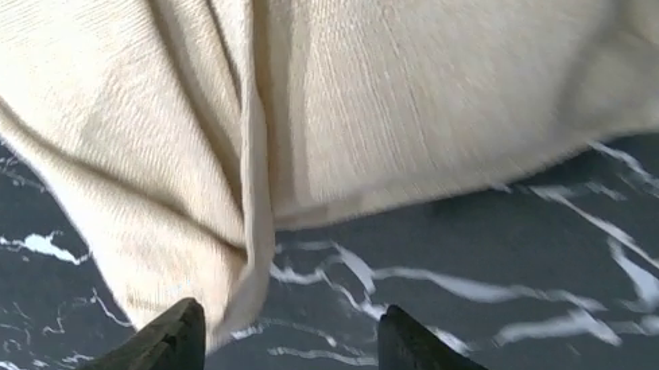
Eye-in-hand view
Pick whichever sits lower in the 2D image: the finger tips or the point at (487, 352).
the point at (487, 352)

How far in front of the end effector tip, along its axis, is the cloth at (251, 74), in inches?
1.0 in

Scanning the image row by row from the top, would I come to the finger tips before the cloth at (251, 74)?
no

